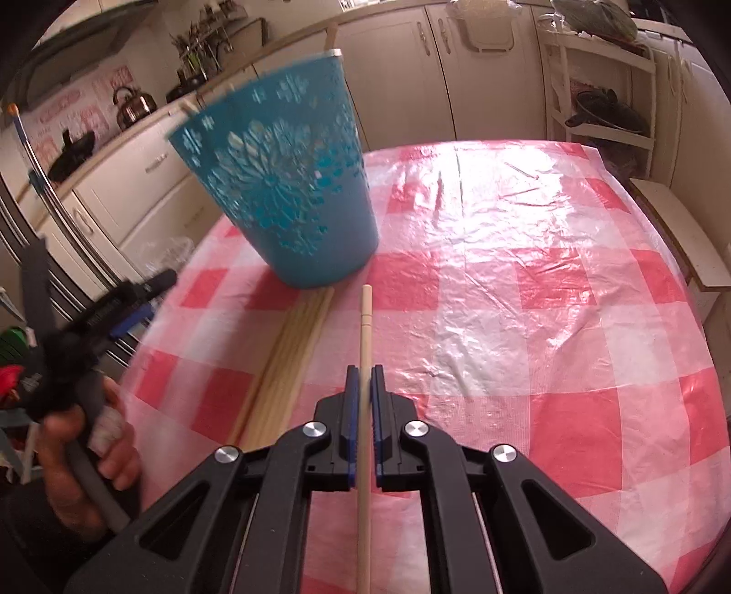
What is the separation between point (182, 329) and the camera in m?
0.243

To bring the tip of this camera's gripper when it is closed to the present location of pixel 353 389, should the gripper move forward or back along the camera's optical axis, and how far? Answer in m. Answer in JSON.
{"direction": "back", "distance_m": 0.025}

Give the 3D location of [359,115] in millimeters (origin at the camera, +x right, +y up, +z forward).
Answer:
(-27, 760, 943)

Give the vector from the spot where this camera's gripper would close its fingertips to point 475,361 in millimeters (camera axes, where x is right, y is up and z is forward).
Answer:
(60, 5, 17)

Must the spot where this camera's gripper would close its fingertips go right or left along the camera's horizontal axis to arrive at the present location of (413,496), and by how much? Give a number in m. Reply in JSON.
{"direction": "right", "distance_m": 0.021}

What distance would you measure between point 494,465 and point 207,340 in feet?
0.784

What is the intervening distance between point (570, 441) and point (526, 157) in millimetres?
301

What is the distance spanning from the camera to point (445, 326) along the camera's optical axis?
168mm

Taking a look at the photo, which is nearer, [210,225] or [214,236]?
[214,236]

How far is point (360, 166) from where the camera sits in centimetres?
17.9

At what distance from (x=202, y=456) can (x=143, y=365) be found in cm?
15.0

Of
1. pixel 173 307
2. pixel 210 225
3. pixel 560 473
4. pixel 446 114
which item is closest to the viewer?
pixel 560 473

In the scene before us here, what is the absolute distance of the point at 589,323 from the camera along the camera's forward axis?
13.1 centimetres

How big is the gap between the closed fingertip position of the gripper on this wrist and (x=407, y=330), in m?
0.055

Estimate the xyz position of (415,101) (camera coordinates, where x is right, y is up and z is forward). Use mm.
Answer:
(186, 761, 834)

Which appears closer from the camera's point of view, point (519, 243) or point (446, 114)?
point (519, 243)

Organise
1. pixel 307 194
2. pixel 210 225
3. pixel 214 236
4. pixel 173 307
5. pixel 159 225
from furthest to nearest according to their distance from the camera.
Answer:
pixel 210 225
pixel 159 225
pixel 214 236
pixel 173 307
pixel 307 194

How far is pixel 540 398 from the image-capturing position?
0.392 feet

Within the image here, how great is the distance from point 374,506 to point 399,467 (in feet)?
0.226

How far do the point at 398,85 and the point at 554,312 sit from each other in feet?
3.423

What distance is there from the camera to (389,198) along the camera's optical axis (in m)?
0.276

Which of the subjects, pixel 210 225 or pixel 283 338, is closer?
pixel 283 338

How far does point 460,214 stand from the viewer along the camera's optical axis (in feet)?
0.753

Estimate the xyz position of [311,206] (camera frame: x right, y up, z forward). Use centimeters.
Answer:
(-3.4, 6.2, 16.5)

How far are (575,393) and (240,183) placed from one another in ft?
0.721

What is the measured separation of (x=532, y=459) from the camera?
101mm

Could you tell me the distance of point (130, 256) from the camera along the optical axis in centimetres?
80.0
